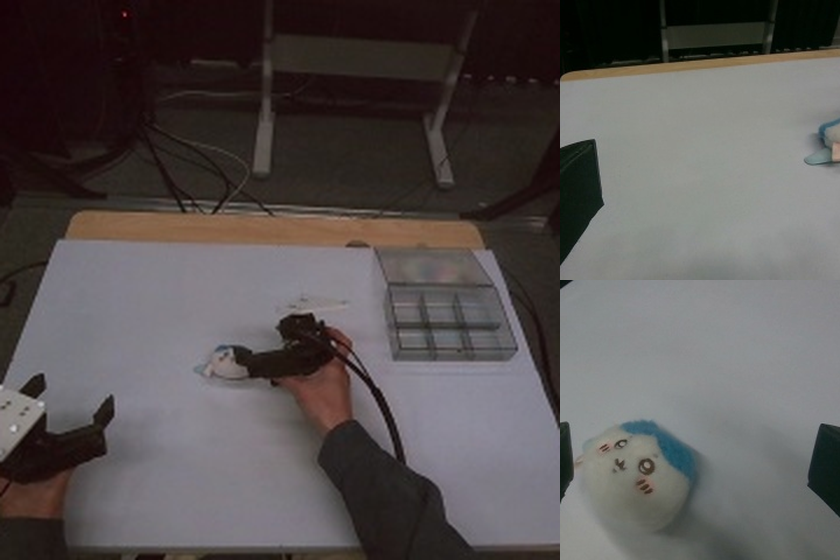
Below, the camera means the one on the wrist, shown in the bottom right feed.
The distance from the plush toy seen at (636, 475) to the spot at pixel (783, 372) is 12.9 cm.
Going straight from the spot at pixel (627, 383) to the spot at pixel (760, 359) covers 10.8 cm.
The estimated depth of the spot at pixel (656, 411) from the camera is 18.6 cm.
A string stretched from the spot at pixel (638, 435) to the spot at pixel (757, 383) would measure 9.7 cm.
